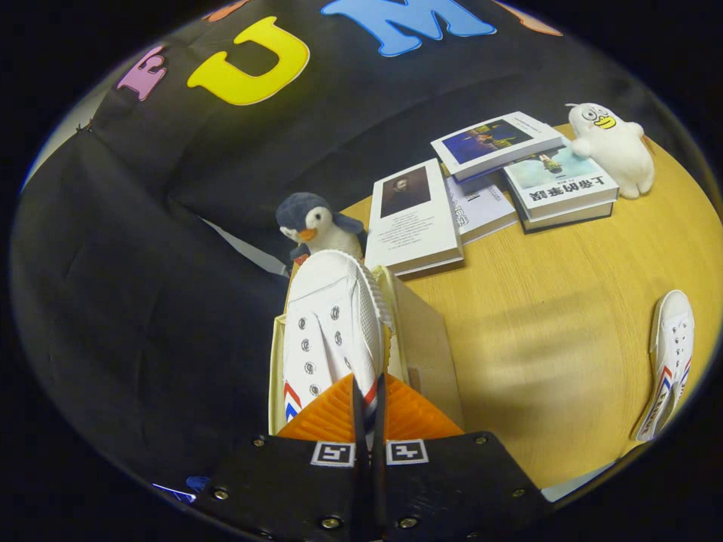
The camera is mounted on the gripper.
The spot at (229, 419) is more remote from the camera than the spot at (528, 162) by 29.3 cm.
The spot at (535, 253) is more remote from the camera than the spot at (395, 395) by 20.5 cm.
The spot at (355, 323) is more remote from the camera than the spot at (343, 404) by 3.2 cm.
